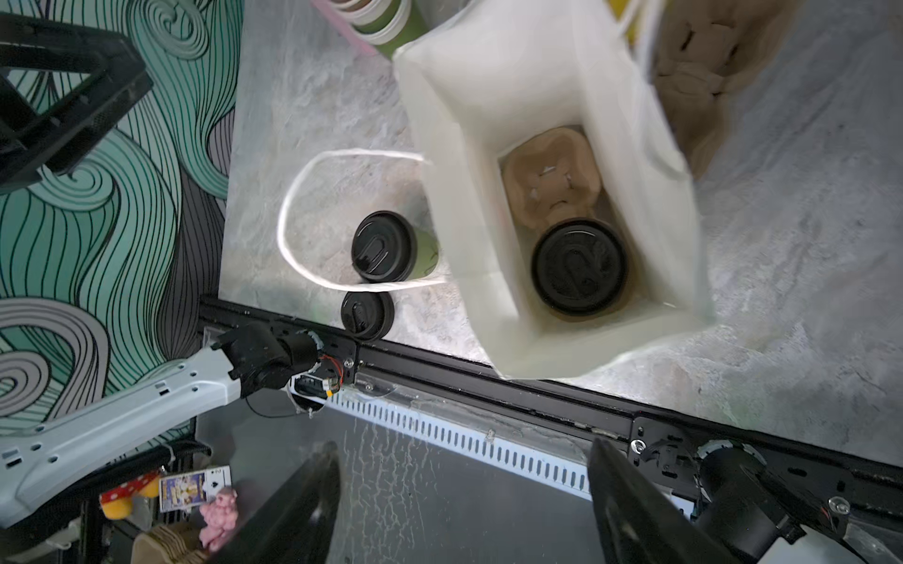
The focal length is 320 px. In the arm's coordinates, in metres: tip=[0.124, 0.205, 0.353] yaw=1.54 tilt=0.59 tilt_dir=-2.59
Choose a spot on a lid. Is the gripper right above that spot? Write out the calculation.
Lid: pixel (578, 269)
Where the gripper would land: (553, 325)
Offset right in the image ≈ 0.032 m
Offset up in the image ≈ 0.064 m
Image right, in the arm's axes = (cos(yaw), sin(yaw)) = (cos(1.54), sin(1.54)) = (0.031, 1.000)
Image up, in the arm's axes = (-sin(yaw), cos(yaw)) = (-1.000, 0.031)
Move = offset right × image right + offset up × image up = 0.032 × (0.031, 1.000) + 0.064 × (-1.000, 0.031) = (-0.063, 0.034) m
New position = tip + move = (0.124, 0.205) + (-0.063, 0.034) = (0.061, 0.239) m
Length of the move = √((-0.063)² + 0.034²) = 0.072 m
Lined up (within 0.02 m)? 0.072 ≥ 0.02, so no
